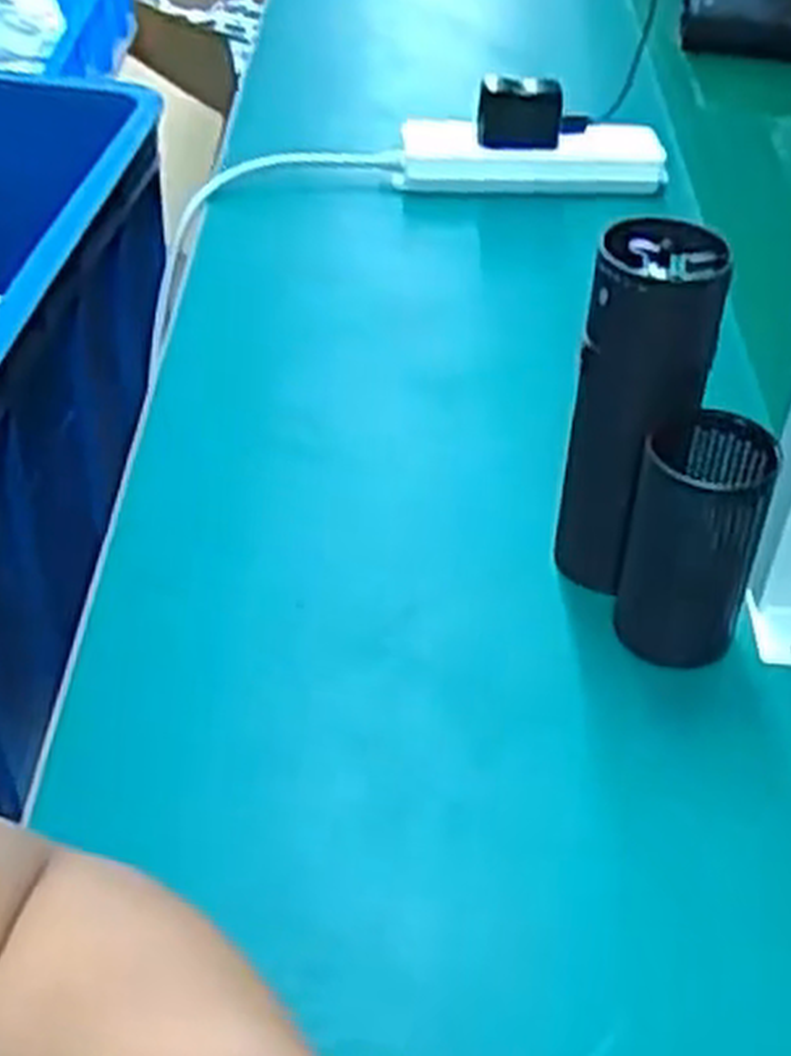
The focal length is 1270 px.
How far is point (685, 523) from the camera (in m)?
0.524
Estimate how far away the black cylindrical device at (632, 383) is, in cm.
56.4
